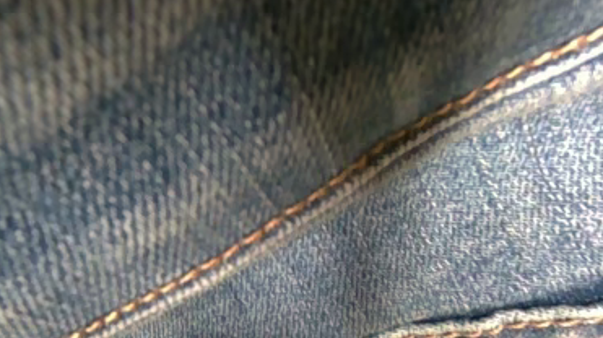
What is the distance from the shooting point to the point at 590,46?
0.072 m

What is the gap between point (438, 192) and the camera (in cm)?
8.6

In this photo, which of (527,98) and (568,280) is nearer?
(527,98)

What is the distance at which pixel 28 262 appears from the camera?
6.4cm

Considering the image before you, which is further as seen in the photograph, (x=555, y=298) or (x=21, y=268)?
(x=555, y=298)

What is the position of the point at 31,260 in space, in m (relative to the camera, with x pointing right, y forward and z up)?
(-0.035, 0.064, -0.012)

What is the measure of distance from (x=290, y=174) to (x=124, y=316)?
0.105ft

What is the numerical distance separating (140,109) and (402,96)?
0.035 meters

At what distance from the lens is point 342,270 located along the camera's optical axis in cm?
9.0

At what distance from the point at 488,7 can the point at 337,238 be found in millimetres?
40

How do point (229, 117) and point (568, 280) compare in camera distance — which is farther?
point (568, 280)

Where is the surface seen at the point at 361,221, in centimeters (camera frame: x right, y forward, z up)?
(0.9, 8.6, -0.9)

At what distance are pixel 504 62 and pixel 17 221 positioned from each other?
6.5cm

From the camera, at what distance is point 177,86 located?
0.198ft

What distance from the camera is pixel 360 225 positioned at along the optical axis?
87mm

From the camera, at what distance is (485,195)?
8.5 centimetres

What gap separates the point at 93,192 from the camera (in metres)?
0.063

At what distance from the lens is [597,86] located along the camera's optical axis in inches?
3.03

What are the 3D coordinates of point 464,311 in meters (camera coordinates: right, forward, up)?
(0.029, 0.098, -0.026)
